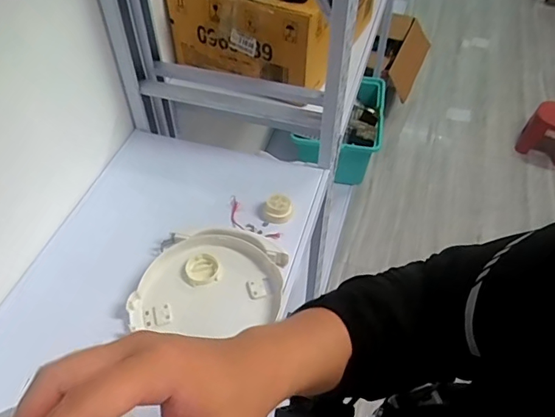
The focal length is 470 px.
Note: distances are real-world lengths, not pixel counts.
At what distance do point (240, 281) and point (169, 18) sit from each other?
63.5cm

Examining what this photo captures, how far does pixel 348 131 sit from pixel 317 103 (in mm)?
1024

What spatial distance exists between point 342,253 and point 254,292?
1335 mm

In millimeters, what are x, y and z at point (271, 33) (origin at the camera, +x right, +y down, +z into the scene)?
(-11, -341, 926)

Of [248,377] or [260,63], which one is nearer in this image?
[248,377]

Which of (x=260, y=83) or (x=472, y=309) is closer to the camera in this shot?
(x=472, y=309)

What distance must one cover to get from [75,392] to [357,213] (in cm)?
186.0

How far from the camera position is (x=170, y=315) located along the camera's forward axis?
2.223ft

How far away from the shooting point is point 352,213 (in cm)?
202.4

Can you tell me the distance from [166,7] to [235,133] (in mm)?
305

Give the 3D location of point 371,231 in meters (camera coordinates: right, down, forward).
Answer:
(0.408, 0.099, 2.062)

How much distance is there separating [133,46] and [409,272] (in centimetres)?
68.0

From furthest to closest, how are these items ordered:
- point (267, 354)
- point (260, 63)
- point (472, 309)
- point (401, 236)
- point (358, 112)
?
point (401, 236) → point (358, 112) → point (260, 63) → point (472, 309) → point (267, 354)

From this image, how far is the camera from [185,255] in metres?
0.744

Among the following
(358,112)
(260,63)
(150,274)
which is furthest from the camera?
(358,112)

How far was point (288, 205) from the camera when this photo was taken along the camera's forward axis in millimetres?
805

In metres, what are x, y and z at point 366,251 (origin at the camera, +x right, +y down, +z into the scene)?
(0.384, 0.186, 2.060)

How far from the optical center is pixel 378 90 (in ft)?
6.699

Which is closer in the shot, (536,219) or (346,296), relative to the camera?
(346,296)

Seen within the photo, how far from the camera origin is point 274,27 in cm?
91.8

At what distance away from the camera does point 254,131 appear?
1.064m

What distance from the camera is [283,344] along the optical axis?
12.41 inches

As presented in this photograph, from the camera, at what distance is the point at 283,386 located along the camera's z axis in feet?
0.975
